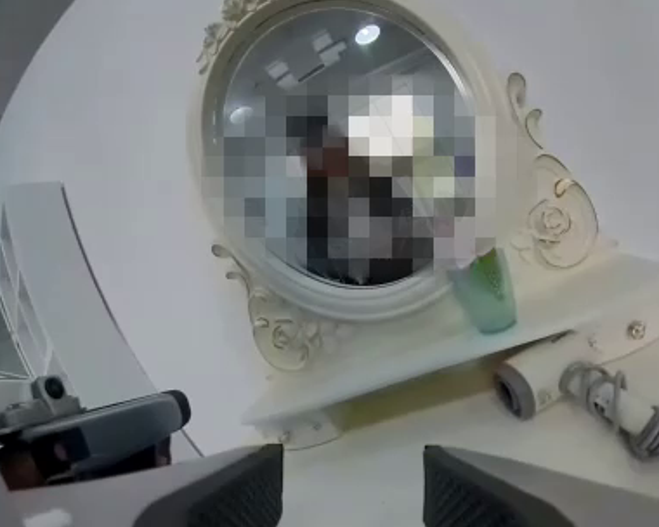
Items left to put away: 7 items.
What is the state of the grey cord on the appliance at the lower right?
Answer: The cord is coiled up.
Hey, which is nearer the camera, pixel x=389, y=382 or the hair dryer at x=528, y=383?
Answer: The hair dryer at x=528, y=383.
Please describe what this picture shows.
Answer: The picture shows a round mirror in an ornate white frame above a white shelf holding a translucent green cup, with a white and grey appliance nearby and two dark gripper jaws at the bottom edge.
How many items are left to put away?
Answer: There are 7 items left to put away.
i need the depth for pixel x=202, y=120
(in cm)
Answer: Approx. 47.7 cm.
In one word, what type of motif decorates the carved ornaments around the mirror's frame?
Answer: Floral
